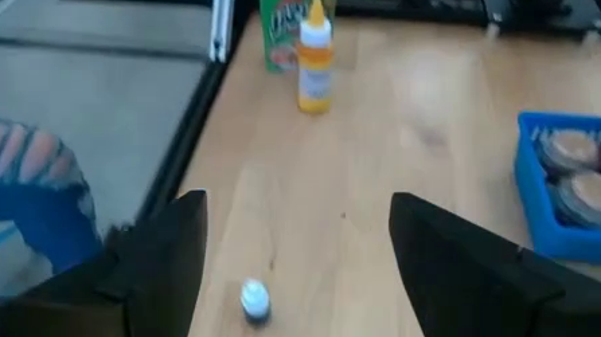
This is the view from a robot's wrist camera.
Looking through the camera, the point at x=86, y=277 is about 63 mm away.
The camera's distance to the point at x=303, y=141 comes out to 427 mm.
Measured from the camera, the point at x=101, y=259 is 69 mm away.
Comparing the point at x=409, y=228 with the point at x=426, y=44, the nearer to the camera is the point at x=409, y=228.
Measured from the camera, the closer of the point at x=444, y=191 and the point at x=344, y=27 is the point at x=444, y=191.
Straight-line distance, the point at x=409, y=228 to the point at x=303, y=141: 332 mm.
